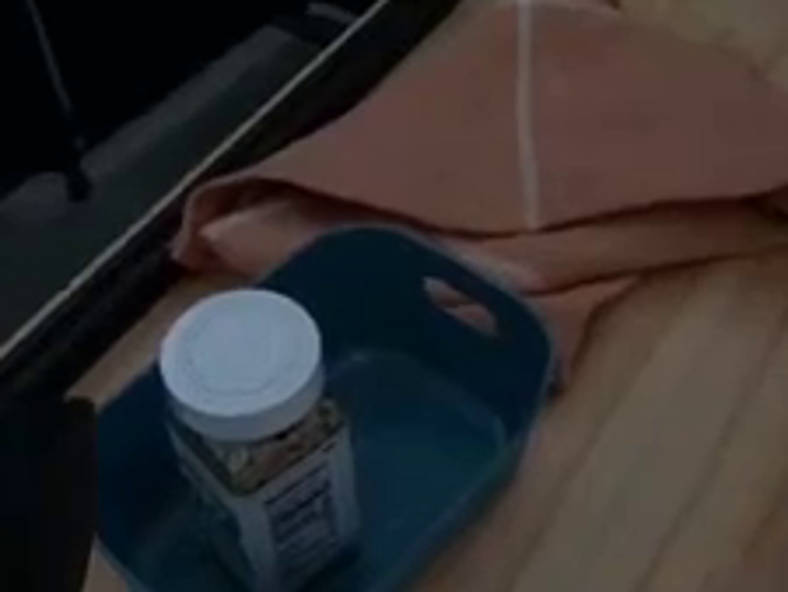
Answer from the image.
Q: Please state how far the lid @ (236, 359) has to travel left/right, up/down and forward/back, in directions relative to the camera, to get to the blue tray @ (432, 376).
A: right: 2.4 inches, then down: 0.7 inches, then forward: 4.7 inches
Q: Is a finger opening of 2.2 inches too small for the lid?
A: no
